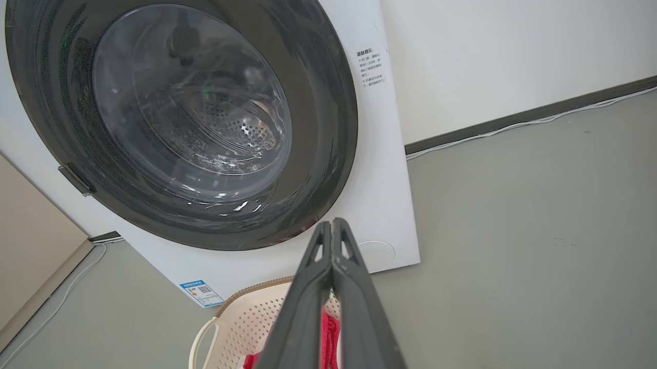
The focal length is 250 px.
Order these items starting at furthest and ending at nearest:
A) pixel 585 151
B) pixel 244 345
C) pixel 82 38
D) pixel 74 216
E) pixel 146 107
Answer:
1. pixel 74 216
2. pixel 585 151
3. pixel 244 345
4. pixel 146 107
5. pixel 82 38

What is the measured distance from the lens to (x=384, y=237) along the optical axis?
50.8 centimetres

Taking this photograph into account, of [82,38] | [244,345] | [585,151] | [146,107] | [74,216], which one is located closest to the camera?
[82,38]

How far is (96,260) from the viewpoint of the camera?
1131 millimetres

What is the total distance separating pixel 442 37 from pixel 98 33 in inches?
29.81

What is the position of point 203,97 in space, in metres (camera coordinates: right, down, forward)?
(-0.197, -0.137, 0.395)

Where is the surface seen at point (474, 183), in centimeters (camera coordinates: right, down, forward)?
(41.0, -0.1, 70.5)

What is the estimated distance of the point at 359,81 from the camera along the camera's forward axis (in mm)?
340

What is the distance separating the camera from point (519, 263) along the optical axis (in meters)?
0.498

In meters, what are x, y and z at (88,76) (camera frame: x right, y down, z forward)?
(-0.335, -0.152, 0.336)

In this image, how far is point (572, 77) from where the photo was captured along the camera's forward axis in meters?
0.737

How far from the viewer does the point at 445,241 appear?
597 mm

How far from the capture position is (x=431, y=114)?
829mm

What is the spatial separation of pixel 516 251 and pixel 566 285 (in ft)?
0.322

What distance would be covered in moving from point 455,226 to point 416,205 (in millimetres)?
123

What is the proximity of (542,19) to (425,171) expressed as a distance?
20.40 inches

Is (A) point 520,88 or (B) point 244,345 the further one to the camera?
(A) point 520,88

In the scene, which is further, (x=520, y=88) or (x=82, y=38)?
(x=520, y=88)

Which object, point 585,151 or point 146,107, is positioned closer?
point 146,107

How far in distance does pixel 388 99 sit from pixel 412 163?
56.4 centimetres

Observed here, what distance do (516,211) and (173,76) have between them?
75.0 cm

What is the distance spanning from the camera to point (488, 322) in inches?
17.31

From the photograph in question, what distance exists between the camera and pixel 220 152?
44.8cm
